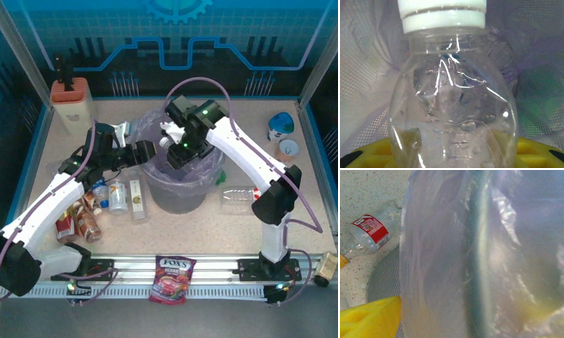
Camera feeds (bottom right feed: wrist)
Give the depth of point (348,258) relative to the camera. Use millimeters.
Approximately 213 mm.

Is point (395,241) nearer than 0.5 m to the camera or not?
Yes

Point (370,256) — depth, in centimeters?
Around 27 cm.

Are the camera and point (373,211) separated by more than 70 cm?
No

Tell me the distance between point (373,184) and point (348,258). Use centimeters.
They're about 19 cm apart.

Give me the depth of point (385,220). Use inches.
Its depth is about 10 in.

